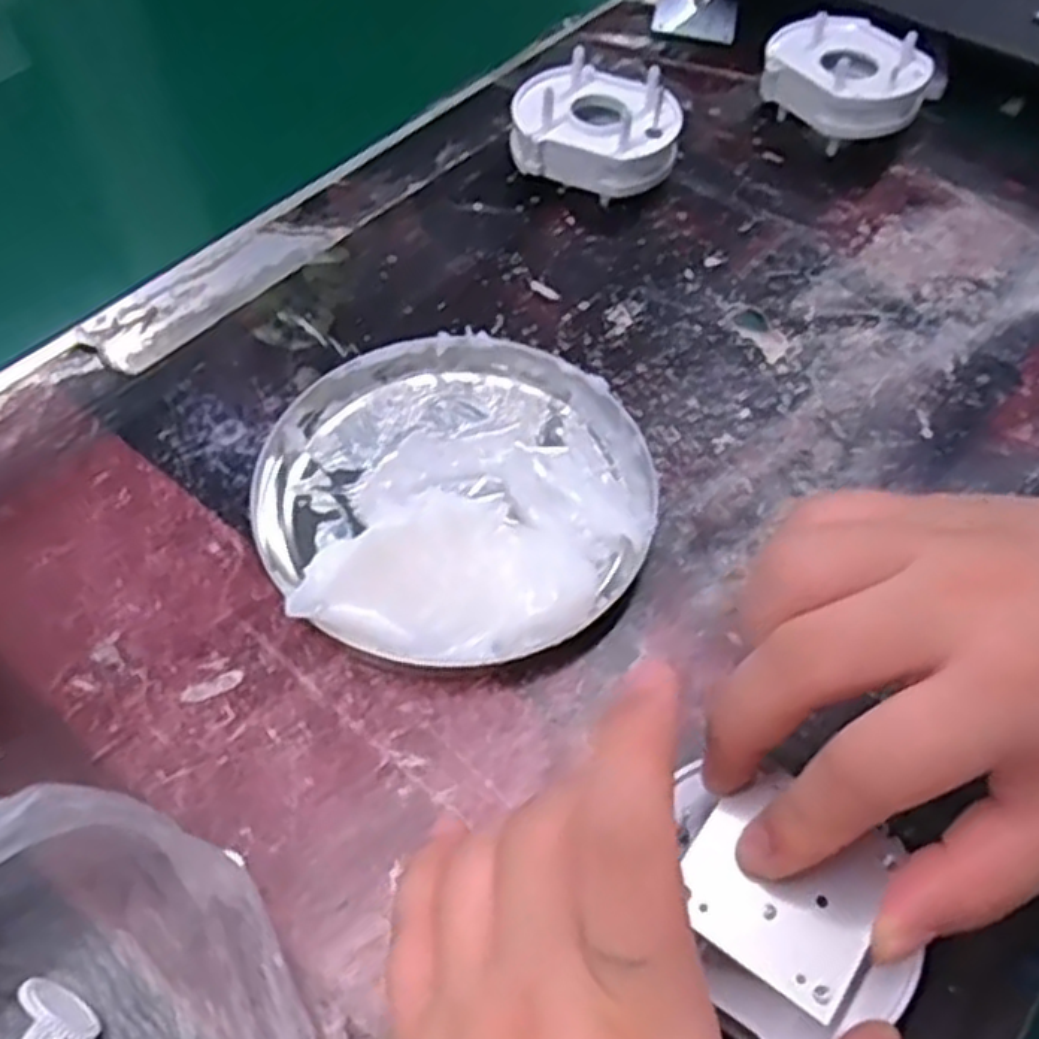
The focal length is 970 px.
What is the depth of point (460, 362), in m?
0.30
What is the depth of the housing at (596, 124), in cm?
42.1
